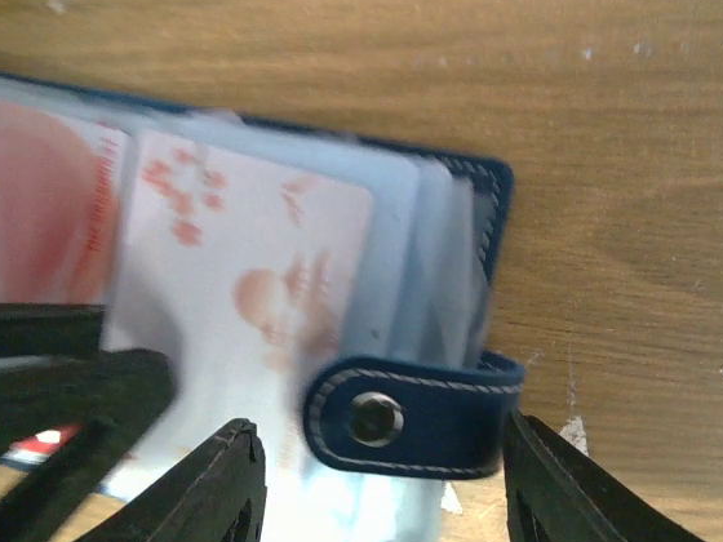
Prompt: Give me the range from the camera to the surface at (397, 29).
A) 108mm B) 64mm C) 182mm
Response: A)

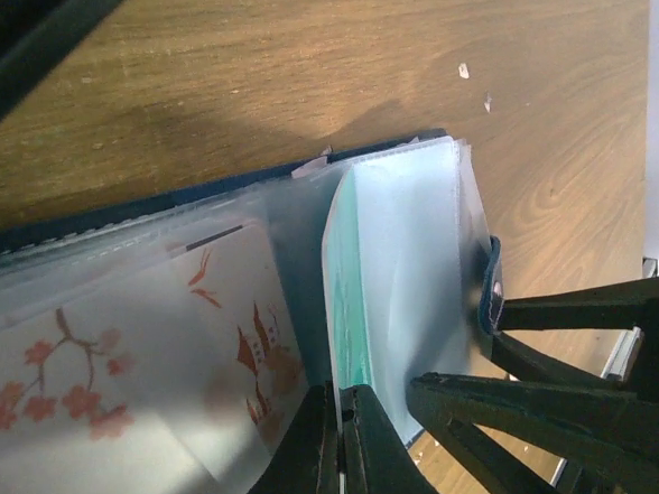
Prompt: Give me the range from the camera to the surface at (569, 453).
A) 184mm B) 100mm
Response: B)

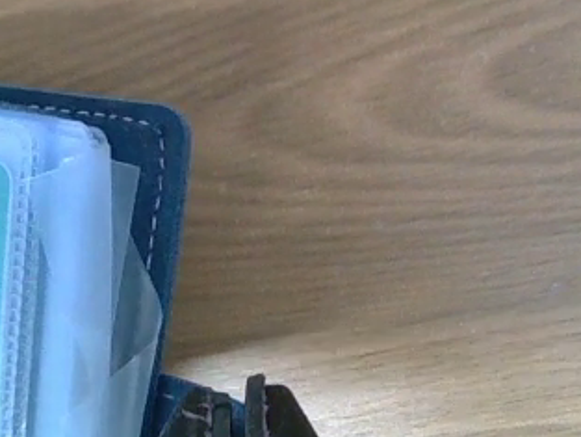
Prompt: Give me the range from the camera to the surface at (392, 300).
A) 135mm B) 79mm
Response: A)

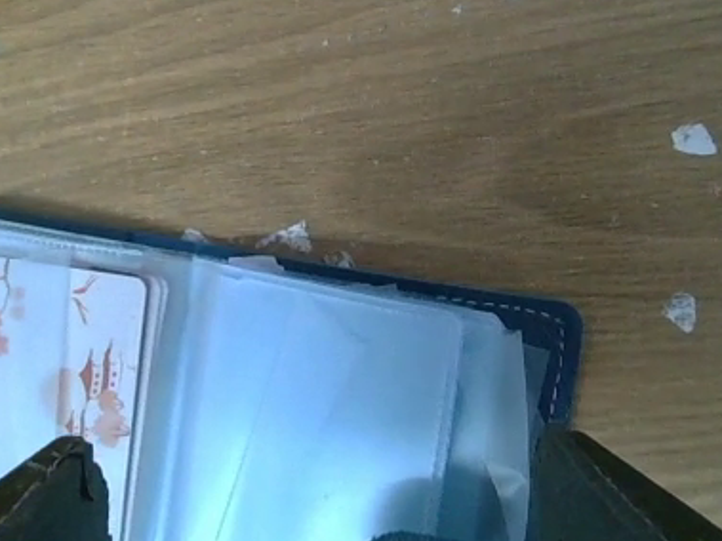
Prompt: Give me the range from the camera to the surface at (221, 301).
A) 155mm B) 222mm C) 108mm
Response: A)

